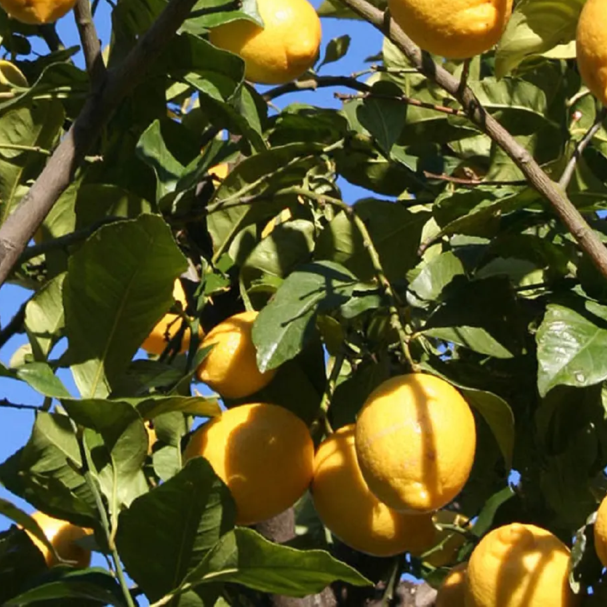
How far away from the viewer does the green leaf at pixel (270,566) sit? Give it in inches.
43.6

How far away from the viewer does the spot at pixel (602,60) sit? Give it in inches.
40.6

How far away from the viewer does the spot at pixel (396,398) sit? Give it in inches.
44.8

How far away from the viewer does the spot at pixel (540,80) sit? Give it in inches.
54.5

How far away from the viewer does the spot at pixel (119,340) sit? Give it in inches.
46.8

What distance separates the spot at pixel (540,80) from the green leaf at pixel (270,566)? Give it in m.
0.425

